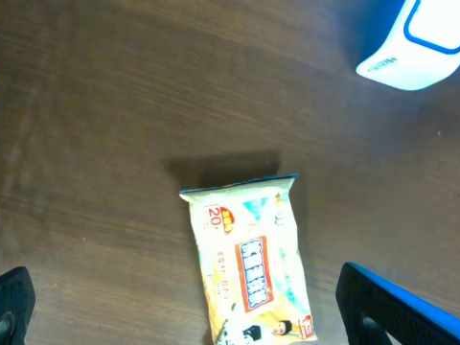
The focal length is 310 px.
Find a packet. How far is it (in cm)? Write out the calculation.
Location: (242, 220)
Edge pixels: (202, 272), (299, 257)
Apparent size = sqrt((299 - 202)**2 + (272 - 257)**2) = 98 px
True size ~ 11.6 cm
Distance from the camera = focal length * true size / apparent size = 310 * 11.6 / 98 = 36.7 cm
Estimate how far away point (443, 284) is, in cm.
41.3
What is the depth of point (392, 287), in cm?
7.8
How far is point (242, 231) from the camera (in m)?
0.349
